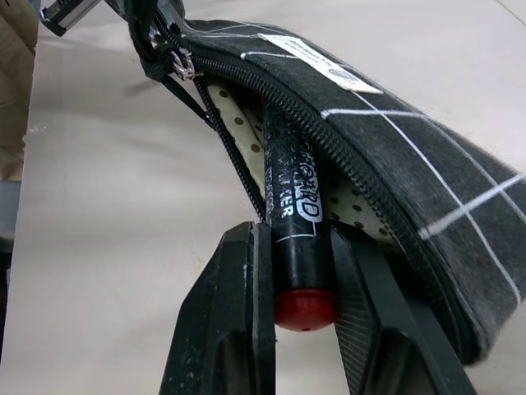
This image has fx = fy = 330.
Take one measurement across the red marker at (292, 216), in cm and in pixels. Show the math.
True size ≈ 1.7 cm
Edges: (266, 219), (324, 214)
Size in the image = √((324 - 266)² + (219 - 214)²) = 58 px
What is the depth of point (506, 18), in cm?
26.7
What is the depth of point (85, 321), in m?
0.17
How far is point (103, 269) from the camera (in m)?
0.19
